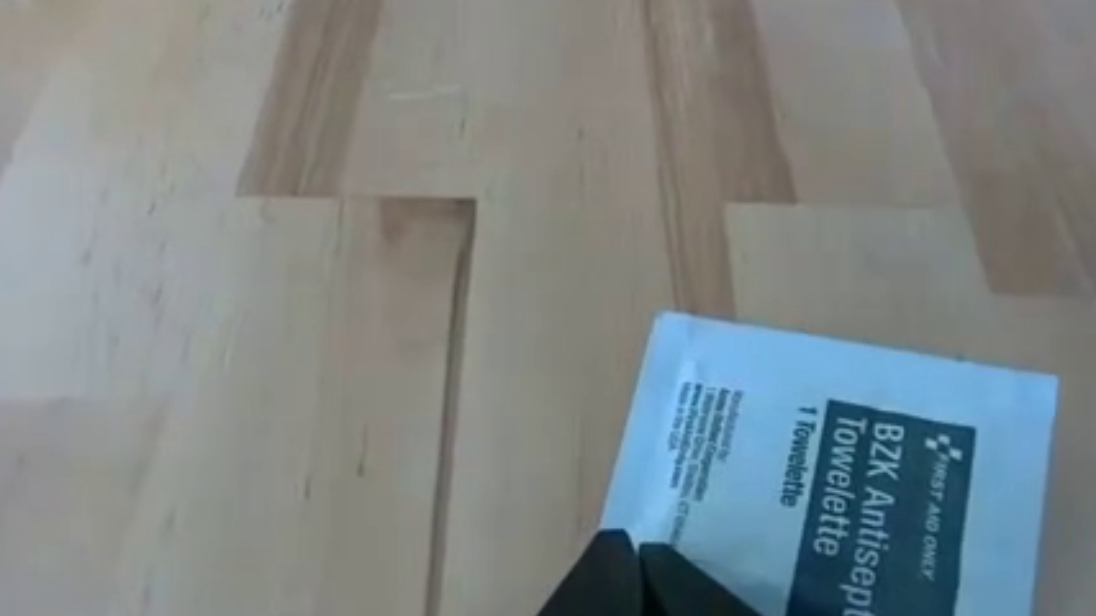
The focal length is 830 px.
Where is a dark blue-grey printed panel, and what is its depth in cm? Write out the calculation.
Pixel: (840, 542)
Edge pixels: (803, 534), (957, 563)
Size in pixels = √((957 - 803)² + (563 - 534)²) = 157 px
Physical size ≈ 1.8 cm
Distance = focal length · physical size / size in pixels = 830 · 1.8 / 157 = 9.5 cm
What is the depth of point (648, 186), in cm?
12.5
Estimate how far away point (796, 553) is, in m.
0.10
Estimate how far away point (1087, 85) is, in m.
0.14
